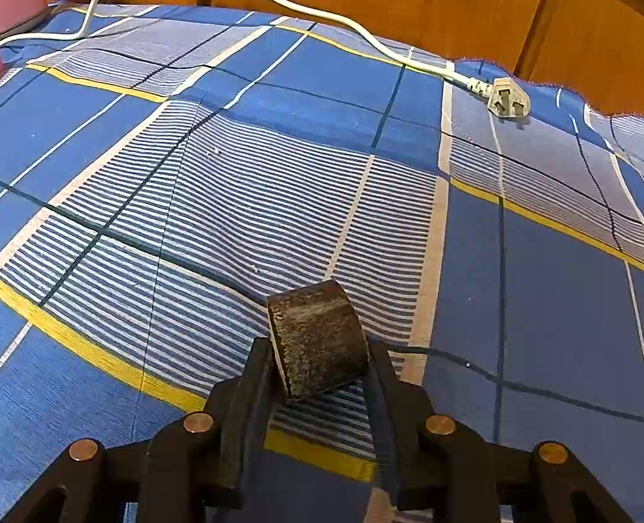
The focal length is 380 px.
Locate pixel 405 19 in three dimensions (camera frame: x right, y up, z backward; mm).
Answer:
(89, 255, -341)

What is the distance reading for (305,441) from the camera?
0.106 m

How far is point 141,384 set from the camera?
0.108 metres

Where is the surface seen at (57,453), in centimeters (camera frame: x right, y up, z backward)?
(-8.0, -5.9, -8.5)

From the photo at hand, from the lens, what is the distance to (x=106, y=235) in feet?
0.467

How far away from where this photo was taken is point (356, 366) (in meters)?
0.107

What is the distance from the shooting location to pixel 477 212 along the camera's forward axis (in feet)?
0.610

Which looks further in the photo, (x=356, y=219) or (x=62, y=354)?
(x=356, y=219)

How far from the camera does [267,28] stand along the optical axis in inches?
11.99

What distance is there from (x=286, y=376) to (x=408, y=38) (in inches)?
15.14

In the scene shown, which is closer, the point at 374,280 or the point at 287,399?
the point at 287,399

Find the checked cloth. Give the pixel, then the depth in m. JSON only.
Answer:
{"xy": [545, 313], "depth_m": 0.151}

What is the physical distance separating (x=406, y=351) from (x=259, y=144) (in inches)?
5.10

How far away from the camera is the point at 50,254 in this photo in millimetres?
131

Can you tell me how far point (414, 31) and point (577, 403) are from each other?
0.377 m

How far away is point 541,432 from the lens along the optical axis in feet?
0.375

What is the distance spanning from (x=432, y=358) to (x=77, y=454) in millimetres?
114

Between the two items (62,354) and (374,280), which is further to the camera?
(374,280)
